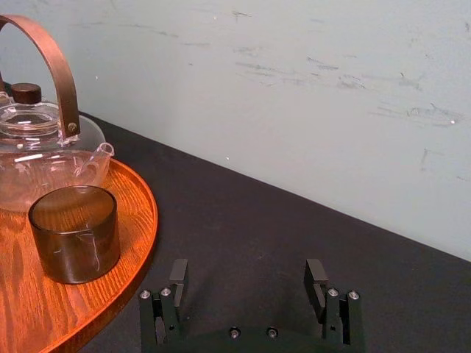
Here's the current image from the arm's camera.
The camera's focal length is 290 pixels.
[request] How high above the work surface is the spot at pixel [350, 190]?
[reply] 34 mm
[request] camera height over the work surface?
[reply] 222 mm
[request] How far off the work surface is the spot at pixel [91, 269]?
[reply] 20 mm
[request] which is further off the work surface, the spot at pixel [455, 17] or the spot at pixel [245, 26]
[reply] the spot at pixel [455, 17]
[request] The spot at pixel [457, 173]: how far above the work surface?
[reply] 98 mm
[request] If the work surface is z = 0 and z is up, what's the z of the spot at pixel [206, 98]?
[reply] 97 mm
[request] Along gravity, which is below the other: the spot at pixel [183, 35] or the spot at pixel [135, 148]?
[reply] the spot at pixel [135, 148]
